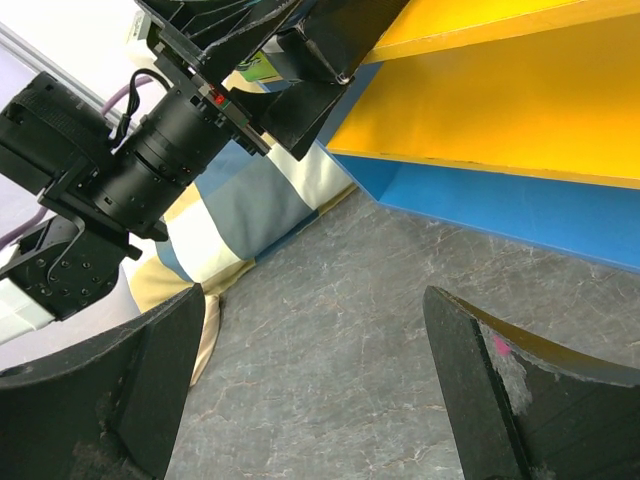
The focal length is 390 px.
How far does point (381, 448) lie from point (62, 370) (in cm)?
40.7

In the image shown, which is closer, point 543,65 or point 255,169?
point 543,65

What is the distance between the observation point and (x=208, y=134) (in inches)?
11.20

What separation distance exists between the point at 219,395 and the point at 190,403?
77 mm

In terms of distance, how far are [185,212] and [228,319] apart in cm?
21.4

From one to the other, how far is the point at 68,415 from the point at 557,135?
13.48 inches

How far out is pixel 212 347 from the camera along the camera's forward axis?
71.2cm

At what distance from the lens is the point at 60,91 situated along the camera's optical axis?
25.4 cm

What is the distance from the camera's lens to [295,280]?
65.8cm

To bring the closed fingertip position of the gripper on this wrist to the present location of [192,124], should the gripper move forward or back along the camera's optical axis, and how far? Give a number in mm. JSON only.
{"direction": "forward", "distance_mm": 128}

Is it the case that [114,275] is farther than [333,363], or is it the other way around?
[333,363]

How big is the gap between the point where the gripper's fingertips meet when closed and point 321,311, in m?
0.439

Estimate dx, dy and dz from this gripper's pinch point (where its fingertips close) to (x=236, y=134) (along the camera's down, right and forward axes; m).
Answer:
(-0.099, -0.058, 0.136)

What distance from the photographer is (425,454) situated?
1.243ft

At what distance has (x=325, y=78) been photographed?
0.288m

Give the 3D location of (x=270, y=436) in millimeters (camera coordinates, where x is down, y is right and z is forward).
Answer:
(261, -64, 518)

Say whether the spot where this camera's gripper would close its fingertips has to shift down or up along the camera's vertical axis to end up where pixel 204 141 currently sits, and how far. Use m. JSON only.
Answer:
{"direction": "up", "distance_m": 0.094}

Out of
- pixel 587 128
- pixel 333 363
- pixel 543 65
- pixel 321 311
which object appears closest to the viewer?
pixel 587 128

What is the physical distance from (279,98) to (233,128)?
0.078 m

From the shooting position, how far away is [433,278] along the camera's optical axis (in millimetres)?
480

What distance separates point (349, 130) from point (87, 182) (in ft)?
1.075

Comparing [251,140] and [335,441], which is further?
[335,441]

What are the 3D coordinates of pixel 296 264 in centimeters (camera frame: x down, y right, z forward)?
(4.1, -3.8, 68.0)

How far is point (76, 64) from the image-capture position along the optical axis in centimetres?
84.7

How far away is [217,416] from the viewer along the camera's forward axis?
60.8 centimetres

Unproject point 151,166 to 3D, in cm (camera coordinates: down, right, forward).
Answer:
(-5.4, -12.2, 28.4)

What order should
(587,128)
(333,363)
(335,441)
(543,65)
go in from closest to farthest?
1. (587,128)
2. (543,65)
3. (335,441)
4. (333,363)
